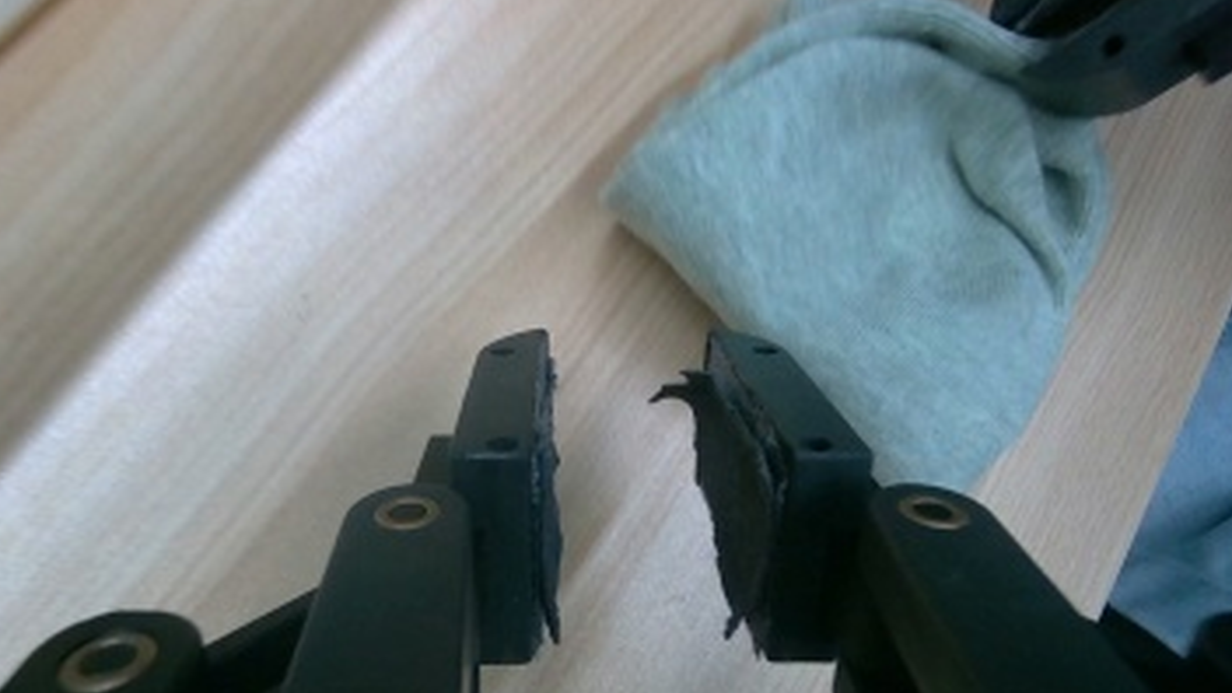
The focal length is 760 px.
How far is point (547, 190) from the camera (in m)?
0.138
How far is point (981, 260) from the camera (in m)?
0.127
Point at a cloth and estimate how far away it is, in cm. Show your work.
Position in the image: (869, 204)
Edges: (750, 54), (1055, 358)
Size in pixels = sqrt((1055 - 750)^2 + (358 - 54)^2) = 431 px
Actual size ≈ 6.9 cm
Distance from the camera = focal length * actual size / size in pixels = 760 * 6.9 / 431 = 12.2 cm
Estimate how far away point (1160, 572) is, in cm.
22.1
